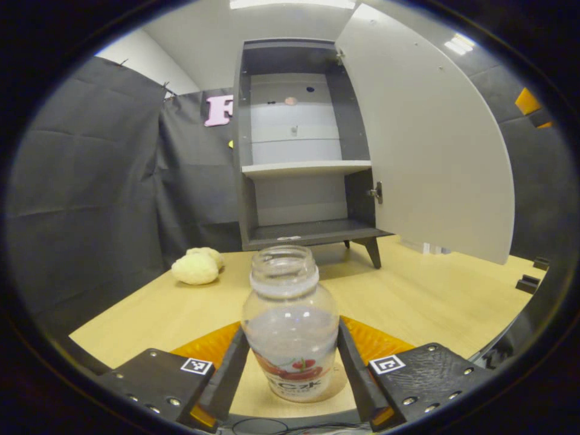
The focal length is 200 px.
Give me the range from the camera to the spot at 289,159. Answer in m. 0.528 meters
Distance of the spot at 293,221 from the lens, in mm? 576 millimeters
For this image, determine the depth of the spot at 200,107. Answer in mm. 947 millimeters
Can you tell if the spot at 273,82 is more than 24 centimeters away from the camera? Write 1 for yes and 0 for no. 1
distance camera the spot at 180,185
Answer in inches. 36.7 inches
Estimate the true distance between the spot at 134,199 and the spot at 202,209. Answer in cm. 40.5 centimeters
